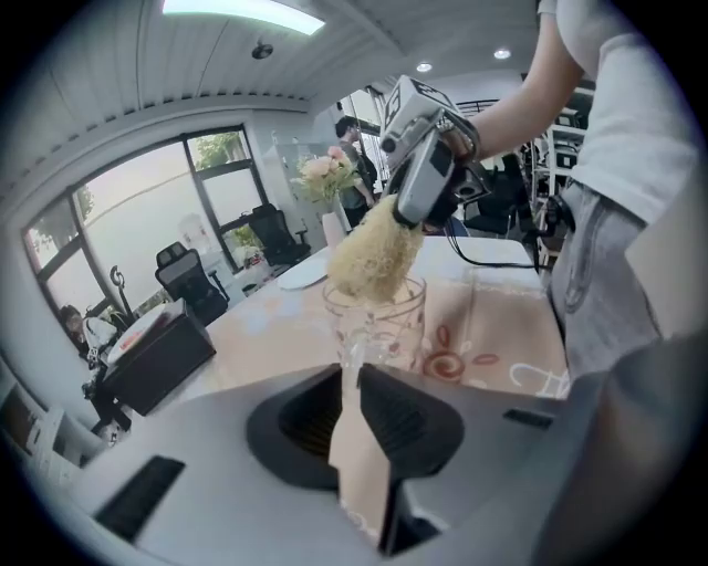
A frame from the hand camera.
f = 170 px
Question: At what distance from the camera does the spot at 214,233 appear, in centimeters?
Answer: It's roughly 181.7 centimeters from the lens.

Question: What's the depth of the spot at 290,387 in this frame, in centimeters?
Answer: 6.8 centimeters from the camera.

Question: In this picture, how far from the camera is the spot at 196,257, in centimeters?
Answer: I'd estimate 130.4 centimeters.

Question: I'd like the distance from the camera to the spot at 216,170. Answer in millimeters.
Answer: Somewhere near 1648 millimeters.

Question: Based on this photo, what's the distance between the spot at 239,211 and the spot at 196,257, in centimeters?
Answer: Around 106.5 centimeters, point to point.

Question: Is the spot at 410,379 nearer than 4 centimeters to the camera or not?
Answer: nope

